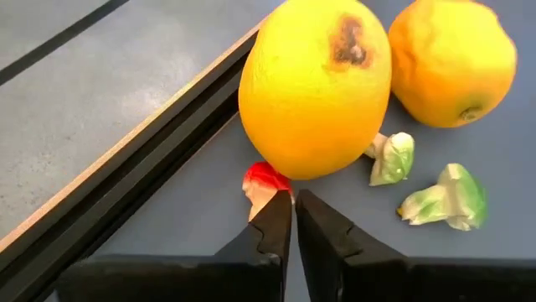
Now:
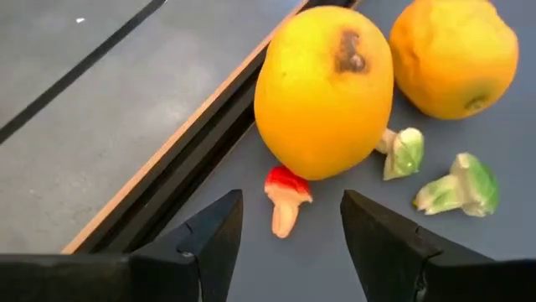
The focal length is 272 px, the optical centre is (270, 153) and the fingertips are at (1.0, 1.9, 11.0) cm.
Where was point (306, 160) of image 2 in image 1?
[292, 158]
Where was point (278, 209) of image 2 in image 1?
[256, 209]
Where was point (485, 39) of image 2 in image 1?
[485, 45]
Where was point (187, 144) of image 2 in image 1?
[158, 132]
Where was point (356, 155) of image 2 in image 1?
[346, 156]
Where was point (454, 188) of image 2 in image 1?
[442, 199]
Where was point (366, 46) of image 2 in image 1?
[367, 38]
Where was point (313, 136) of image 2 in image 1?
[303, 131]
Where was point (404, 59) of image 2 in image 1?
[399, 60]
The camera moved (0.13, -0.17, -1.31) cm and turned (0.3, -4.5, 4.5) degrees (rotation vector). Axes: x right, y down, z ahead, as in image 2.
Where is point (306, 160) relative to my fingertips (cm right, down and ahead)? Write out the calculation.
In image 1: (292, 158)
Lens distortion: small
Corrected for the turn = (292, 158) rotated by (-0.3, 4.5, -4.5) degrees = (314, 157)
Shift in x = 314 - 306 = 8 px, too small to triangulate
Estimated depth ≈ 11.4 cm
Right of the camera = (x - centre x) * depth / focal length = (306 - 270) * 11.4 / 272 = 1.5 cm
Down from the camera = (y - centre y) * depth / focal length = (160 - 153) * 11.4 / 272 = 0.3 cm
From the fingertips = (right, down, depth) - fingertips = (1.5, 0.3, 11.4) - (1.0, 1.9, 11.0) = (0.5, -1.6, 0.4) cm
Between the fingers? maybe
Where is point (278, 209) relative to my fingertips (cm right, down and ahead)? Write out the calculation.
In image 1: (256, 209)
Lens distortion: small
Corrected for the turn = (256, 209) rotated by (-0.3, 4.5, -4.5) degrees = (282, 211)
Shift in x = 282 - 278 = 4 px, too small to triangulate
Estimated depth ≈ 13.9 cm
Right of the camera = (x - centre x) * depth / focal length = (278 - 270) * 13.9 / 272 = 0.4 cm
Down from the camera = (y - centre y) * depth / focal length = (209 - 153) * 13.9 / 272 = 2.9 cm
From the fingertips = (right, down, depth) - fingertips = (0.4, 2.9, 13.9) - (1.0, 1.9, 11.0) = (-0.6, 1.0, 2.9) cm
Between the fingers? no
